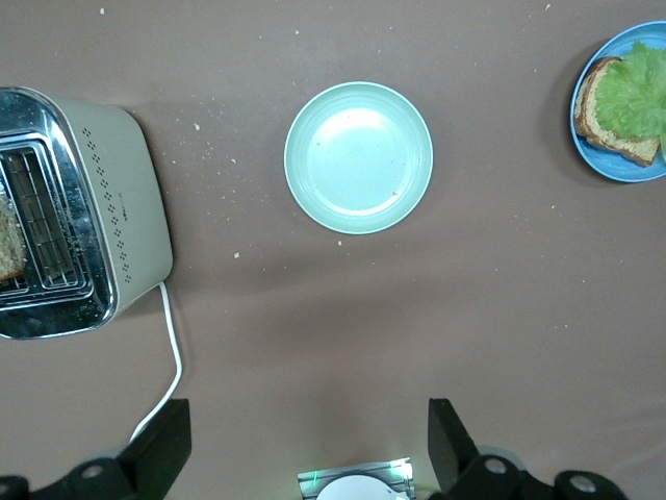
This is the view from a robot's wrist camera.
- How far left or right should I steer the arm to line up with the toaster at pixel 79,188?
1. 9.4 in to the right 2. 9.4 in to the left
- 2
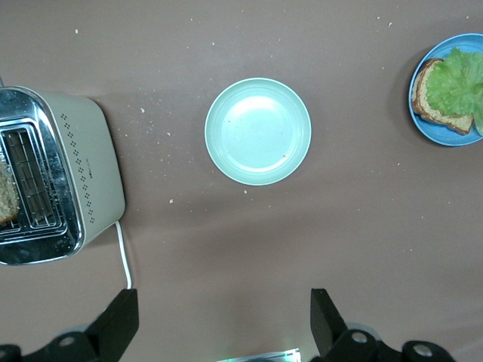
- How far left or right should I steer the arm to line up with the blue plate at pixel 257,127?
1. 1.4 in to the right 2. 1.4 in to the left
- 1
